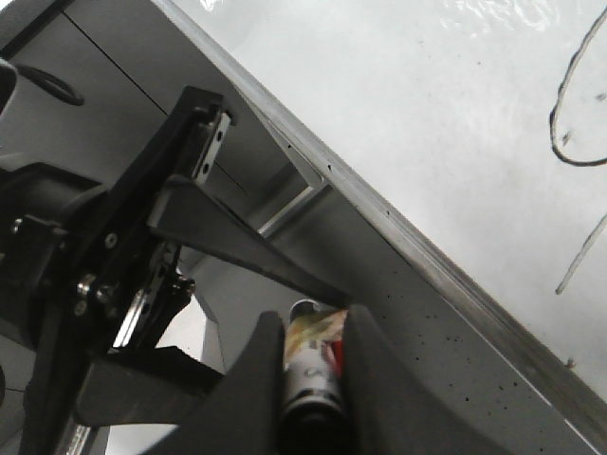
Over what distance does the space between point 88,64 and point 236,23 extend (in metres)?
0.563

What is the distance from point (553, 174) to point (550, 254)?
38 mm

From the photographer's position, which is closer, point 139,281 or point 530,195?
point 139,281

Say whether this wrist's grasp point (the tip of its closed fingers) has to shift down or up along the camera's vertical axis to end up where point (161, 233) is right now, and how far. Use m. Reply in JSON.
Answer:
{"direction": "up", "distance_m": 0.026}

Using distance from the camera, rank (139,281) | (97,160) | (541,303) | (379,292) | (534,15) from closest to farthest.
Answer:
(139,281) < (534,15) < (541,303) < (97,160) < (379,292)

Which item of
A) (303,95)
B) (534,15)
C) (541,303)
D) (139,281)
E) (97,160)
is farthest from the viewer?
(97,160)

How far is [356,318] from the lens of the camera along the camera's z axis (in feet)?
0.341

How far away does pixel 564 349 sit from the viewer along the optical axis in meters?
0.223

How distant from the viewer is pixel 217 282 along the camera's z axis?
4.970ft

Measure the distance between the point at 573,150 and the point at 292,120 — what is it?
22.0 cm

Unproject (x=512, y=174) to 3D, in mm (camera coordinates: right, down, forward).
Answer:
(101, -21, 229)

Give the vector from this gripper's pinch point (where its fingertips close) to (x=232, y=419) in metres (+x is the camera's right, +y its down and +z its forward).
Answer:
(-0.012, -0.002, -0.048)

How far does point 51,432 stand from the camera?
0.157m

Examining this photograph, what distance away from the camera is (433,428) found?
0.214 feet

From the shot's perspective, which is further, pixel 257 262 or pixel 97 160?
pixel 97 160

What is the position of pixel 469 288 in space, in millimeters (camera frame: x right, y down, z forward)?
(90, 40, 260)

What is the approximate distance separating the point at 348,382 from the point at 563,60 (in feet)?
0.594

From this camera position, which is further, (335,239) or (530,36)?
(335,239)

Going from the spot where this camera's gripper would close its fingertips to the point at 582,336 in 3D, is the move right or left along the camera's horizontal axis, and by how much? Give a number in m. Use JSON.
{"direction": "right", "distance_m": 0.126}

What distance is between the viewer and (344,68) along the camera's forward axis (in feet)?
1.032

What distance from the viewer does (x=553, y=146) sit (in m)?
0.211

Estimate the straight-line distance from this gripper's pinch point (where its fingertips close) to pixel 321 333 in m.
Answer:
0.004

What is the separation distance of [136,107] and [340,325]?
97.8 cm

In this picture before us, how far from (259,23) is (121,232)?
0.280m

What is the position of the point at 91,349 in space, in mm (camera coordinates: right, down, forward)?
(-75, 46, 163)

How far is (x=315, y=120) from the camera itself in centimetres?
35.3

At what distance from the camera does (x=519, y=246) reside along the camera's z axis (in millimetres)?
233
